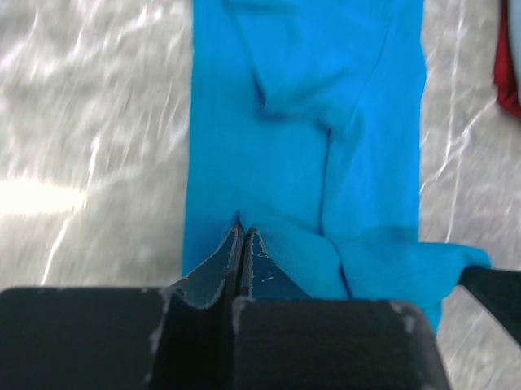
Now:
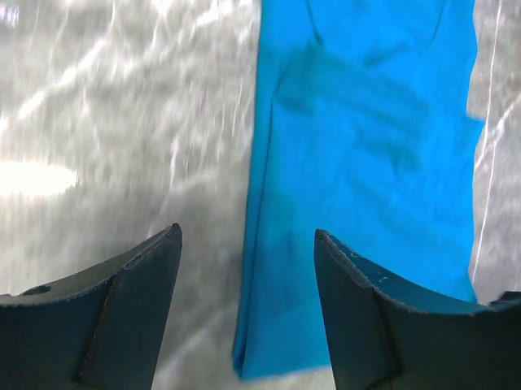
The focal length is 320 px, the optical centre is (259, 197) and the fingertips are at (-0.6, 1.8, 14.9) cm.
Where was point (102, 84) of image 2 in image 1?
[20, 83]
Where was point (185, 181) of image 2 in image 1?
[105, 178]
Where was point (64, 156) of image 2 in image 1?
out of view
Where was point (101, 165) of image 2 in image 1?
[15, 160]
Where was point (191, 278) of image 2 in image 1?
[108, 272]
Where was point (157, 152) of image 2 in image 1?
[76, 148]
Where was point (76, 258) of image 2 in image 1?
out of view
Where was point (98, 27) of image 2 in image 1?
[19, 30]
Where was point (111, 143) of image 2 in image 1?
[27, 139]
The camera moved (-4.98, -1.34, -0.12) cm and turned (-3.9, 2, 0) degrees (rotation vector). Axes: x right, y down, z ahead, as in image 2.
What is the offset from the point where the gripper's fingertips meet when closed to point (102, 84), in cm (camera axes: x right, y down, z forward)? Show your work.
Same point in image 1: (20, 83)
Lens distortion: small
Corrected for the turn = (20, 83) rotated by (3.9, -2, 0) degrees = (-5, 54)
Parallax in x = -5 - 102 = -107 px
Pixels from centre = -5 - 259 = -264 px
Depth = (focal length * move right - pixels from centre * move ahead) / parallax = (320 * (-4.98) - (-264) * (-0.12)) / (-107) = (-1593.6 - 31.68) / (-107) = -1625.28 / (-107) = 15.2 cm
Right of the camera = (x - centre x) * depth / focal length = (102 - 259) * 15.2 / 320 = -7.5 cm
Down from the camera = (y - centre y) * depth / focal length = (84 - 197) * 15.2 / 320 = -5.4 cm
From the fingertips = (right, down, depth) - fingertips = (-7.5, -5.4, 15.2) - (-0.6, 1.8, 14.9) = (-6.9, -7.2, 0.3) cm
Between the fingers? no
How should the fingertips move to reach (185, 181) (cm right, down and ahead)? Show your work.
Same point in image 1: (105, 178)
Lens distortion: small
Corrected for the turn = (105, 178) rotated by (3.9, -2, 0) degrees = (90, 155)
Parallax in x = 90 - 185 = -95 px
Pixels from centre = 90 - 259 = -169 px
Depth = (focal length * move right - pixels from centre * move ahead) / parallax = (320 * (-4.98) - (-169) * (-0.12)) / (-95) = (-1593.6 - 20.28) / (-95) = -1613.88 / (-95) = 17.0 cm
Right of the camera = (x - centre x) * depth / focal length = (185 - 259) * 17.0 / 320 = -3.9 cm
Down from the camera = (y - centre y) * depth / focal length = (181 - 197) * 17.0 / 320 = -0.8 cm
From the fingertips = (right, down, depth) - fingertips = (-3.9, -0.8, 17.0) - (-0.6, 1.8, 14.9) = (-3.3, -2.6, 2.1) cm
Between the fingers? no
